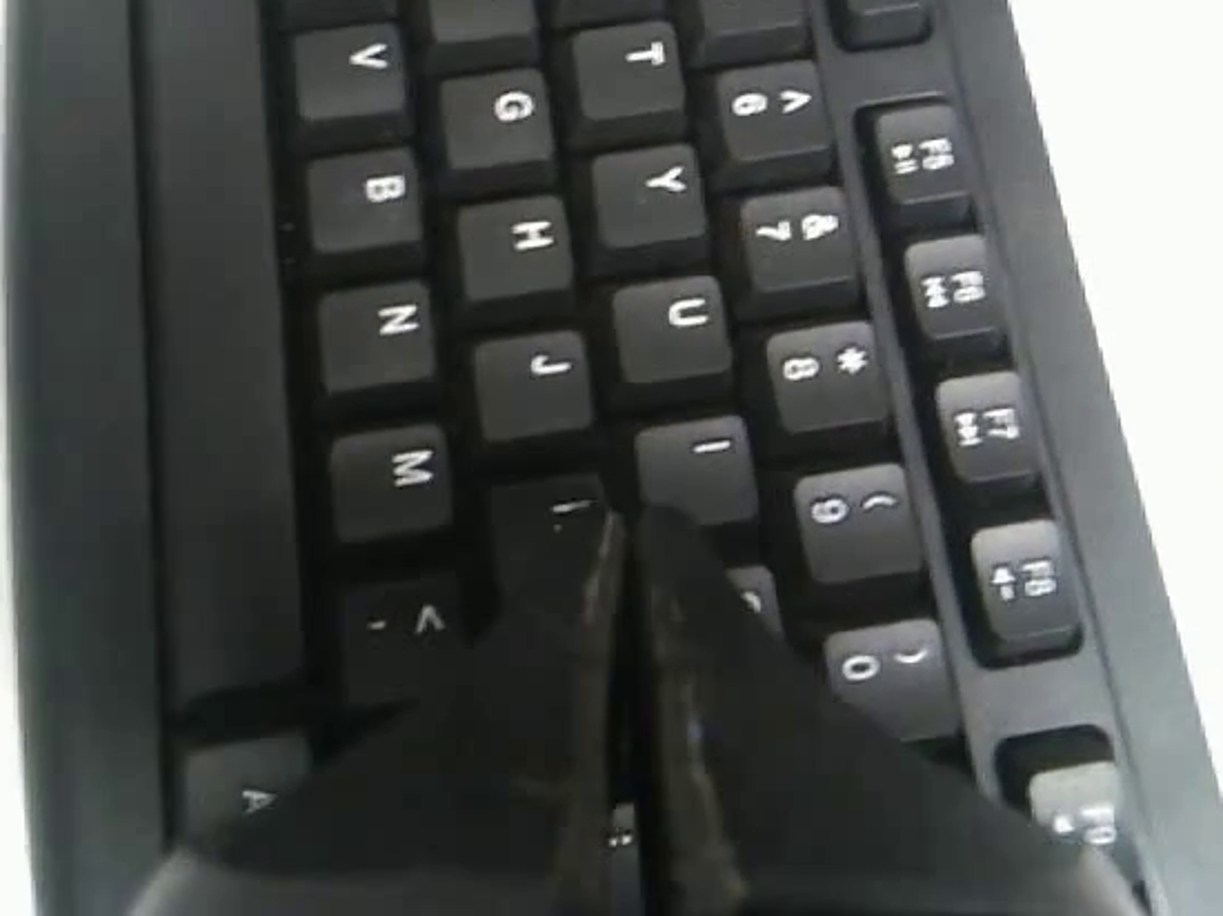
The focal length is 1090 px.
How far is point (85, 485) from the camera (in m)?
0.14
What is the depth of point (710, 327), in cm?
14.4
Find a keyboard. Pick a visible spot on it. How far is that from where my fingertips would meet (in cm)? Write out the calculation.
Where the fingertips would meet: pixel (628, 647), depth ≈ 12.0 cm
Keyboard: pixel (465, 192), depth ≈ 15.0 cm
Ahead = object depth - fingertip depth = 15.0 - 12.0 = 3.0 cm
Right of the fingertips ≈ -2.2 cm
Down from the fingertips ≈ -5.4 cm
Straight-line distance = sqrt(ahead^2 + right^2 + down^2) = sqrt(3.0^2 + (-2.2)^2 + (-5.4)^2) = 6.6 cm
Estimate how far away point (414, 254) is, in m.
0.15
